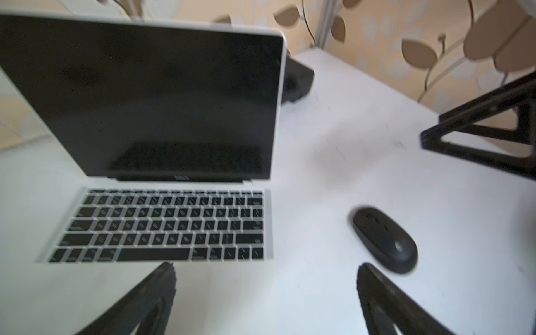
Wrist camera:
> I'm about to grab the black mouse. How wide is it? Measure in centimeters. Roughly is fine. Leave out the unit.
6
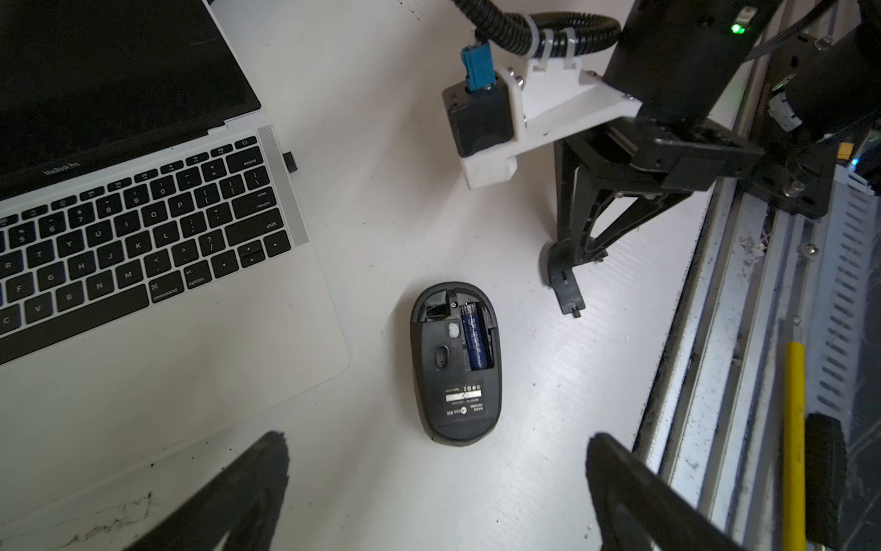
> I'm about to grab the wireless mouse receiver. How wide is it? Measure in centimeters. Roughly is fine. Leave out the unit.
6
